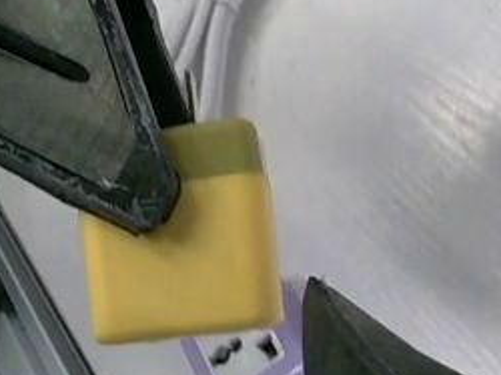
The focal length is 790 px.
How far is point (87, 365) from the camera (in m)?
0.432
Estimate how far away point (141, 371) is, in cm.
39.7
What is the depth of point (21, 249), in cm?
49.3
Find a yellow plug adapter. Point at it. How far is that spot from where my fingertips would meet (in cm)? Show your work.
Where the fingertips would meet: pixel (135, 302), depth ≈ 14.9 cm
Yellow plug adapter: pixel (199, 277), depth ≈ 16.1 cm
Ahead = object depth - fingertip depth = 16.1 - 14.9 = 1.2 cm
Right of the fingertips ≈ 1.3 cm
Down from the fingertips ≈ -0.4 cm
Total distance = √(ahead² + right² + down²) = √(1.2² + 1.3² + (-0.4)²) = 1.8 cm
